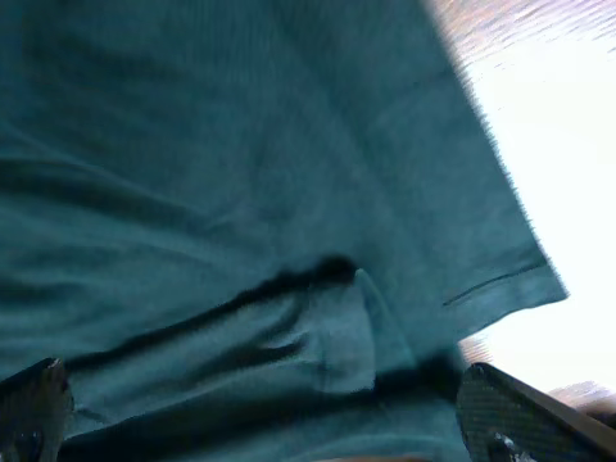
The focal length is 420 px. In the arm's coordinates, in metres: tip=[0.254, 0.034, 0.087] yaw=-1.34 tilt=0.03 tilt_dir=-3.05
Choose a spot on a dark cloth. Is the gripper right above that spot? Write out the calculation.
Dark cloth: at (132, 154)
Going straight down, the gripper lands at: (266, 208)
Offset right in the picture ≈ -0.057 m
Offset up in the picture ≈ 0.025 m
Picture right, in the arm's axes = (cos(yaw), sin(yaw)) = (cos(-1.34), sin(-1.34)) = (0.229, -0.973)
Picture up, in the arm's axes = (-sin(yaw), cos(yaw)) = (0.973, 0.229)
Move = offset right × picture right + offset up × picture up = -0.057 × (0.229, -0.973) + 0.025 × (0.973, 0.229) = (0.011, 0.061) m
Goal = tip + move = (0.254, 0.034) + (0.011, 0.061) = (0.265, 0.095) m
Distance to move = √(0.011² + 0.061²) = 0.062 m
Lined up (within 0.02 m)? 0.062 ≥ 0.02, so no
